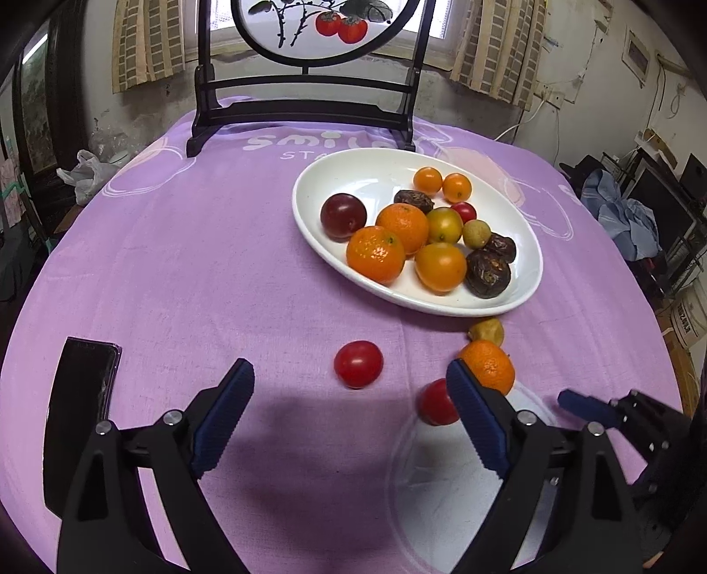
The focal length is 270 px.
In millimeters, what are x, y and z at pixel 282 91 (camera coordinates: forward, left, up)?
(810, 257, 761)

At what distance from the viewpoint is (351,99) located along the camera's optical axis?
85.5cm

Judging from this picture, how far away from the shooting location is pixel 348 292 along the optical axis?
0.210 m

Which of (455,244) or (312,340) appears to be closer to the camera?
(312,340)

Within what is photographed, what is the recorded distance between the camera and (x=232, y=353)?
16.7cm

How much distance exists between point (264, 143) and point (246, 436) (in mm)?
384

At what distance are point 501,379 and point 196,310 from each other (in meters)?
0.214

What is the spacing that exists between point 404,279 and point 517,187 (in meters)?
0.324

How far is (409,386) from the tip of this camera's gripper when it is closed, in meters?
0.062

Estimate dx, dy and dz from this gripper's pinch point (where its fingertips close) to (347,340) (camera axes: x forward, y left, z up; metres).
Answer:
(0.054, 0.001, 0.001)

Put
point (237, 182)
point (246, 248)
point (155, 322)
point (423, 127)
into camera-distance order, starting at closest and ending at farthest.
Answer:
1. point (155, 322)
2. point (246, 248)
3. point (237, 182)
4. point (423, 127)

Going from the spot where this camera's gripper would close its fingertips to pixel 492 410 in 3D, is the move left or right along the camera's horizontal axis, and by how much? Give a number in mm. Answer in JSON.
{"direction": "right", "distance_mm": 48}

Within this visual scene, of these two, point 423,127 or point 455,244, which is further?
point 423,127

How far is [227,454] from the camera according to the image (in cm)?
12.7

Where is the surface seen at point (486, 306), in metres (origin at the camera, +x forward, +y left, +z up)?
(0.200, -0.111, -0.012)

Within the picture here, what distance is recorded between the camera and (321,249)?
0.184 metres

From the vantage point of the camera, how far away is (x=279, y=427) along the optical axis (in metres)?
0.143

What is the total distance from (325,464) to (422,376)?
0.086 m

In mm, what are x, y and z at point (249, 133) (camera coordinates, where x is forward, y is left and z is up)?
(384, 170, 268)

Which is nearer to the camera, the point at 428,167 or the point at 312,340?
the point at 312,340

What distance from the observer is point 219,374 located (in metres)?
0.156

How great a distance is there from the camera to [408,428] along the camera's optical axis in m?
0.151

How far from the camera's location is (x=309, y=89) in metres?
0.814

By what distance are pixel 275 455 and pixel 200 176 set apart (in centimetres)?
32.3

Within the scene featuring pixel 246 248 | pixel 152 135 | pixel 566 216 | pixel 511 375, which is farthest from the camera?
pixel 152 135

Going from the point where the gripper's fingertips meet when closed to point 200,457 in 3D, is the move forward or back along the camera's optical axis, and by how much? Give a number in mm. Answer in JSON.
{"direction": "back", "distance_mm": 70}

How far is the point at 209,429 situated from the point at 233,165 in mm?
334
